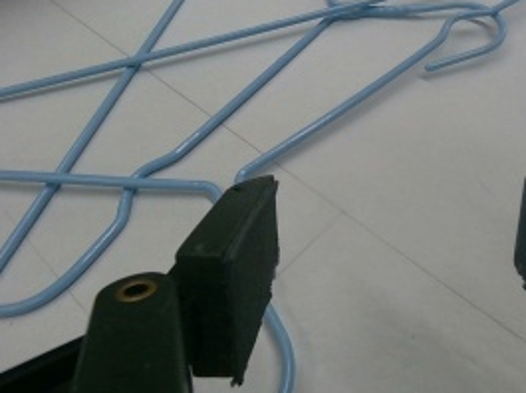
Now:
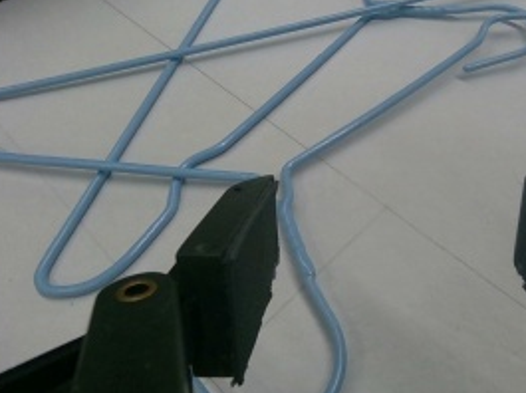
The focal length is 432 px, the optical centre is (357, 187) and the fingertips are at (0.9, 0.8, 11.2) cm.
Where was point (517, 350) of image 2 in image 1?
[475, 357]
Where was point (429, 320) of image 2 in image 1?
[385, 329]
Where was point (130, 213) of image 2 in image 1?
[78, 226]
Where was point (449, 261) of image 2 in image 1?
[408, 266]
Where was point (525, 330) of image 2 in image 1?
[484, 336]
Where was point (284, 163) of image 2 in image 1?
[239, 170]
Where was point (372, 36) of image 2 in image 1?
[334, 37]
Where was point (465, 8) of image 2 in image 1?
[429, 7]
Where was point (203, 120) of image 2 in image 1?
[158, 127]
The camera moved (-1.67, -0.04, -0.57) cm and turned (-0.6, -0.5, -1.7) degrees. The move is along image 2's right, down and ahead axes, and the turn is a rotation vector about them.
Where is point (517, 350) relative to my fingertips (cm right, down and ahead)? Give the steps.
In image 1: (475, 357)
Lens distortion: small
Corrected for the turn = (475, 357) rotated by (0.6, 0.5, 1.7) degrees = (474, 356)
Disparity in x = 474 - 517 = -43 px
Pixels from centre = 474 - 357 = 117 px
Depth = (focal length × move right - pixels from centre × move ahead) / disparity = (432 × (-1.67) - 117 × (-0.57)) / (-43) = (-721.44 - (-66.69)) / (-43) = -654.75 / (-43) = 15.2 cm
Right of the camera = (x - centre x) × depth / focal length = (517 - 357) × 15.2 / 432 = 5.6 cm
Down from the camera = (y - centre y) × depth / focal length = (350 - 187) × 15.2 / 432 = 5.7 cm
From the fingertips = (right, down, depth) - fingertips = (5.6, 5.7, 15.2) - (0.9, 0.8, 11.2) = (4.7, 4.9, 4.0) cm
Would closing now pinch that exact spot? no
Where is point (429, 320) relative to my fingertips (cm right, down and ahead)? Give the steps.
In image 1: (385, 329)
Lens distortion: small
Corrected for the turn = (385, 329) rotated by (0.6, 0.5, 1.7) degrees = (385, 325)
Disparity in x = 385 - 429 = -44 px
Pixels from centre = 385 - 357 = 28 px
Depth = (focal length × move right - pixels from centre × move ahead) / disparity = (432 × (-1.67) - 28 × (-0.57)) / (-44) = (-721.44 - (-15.96)) / (-44) = -705.48 / (-44) = 16.0 cm
Right of the camera = (x - centre x) × depth / focal length = (429 - 357) × 16.0 / 432 = 2.7 cm
Down from the camera = (y - centre y) × depth / focal length = (320 - 187) × 16.0 / 432 = 4.9 cm
From the fingertips = (right, down, depth) - fingertips = (2.7, 4.9, 16.0) - (0.9, 0.8, 11.2) = (1.8, 4.1, 4.8) cm
Would closing now pinch that exact spot? no
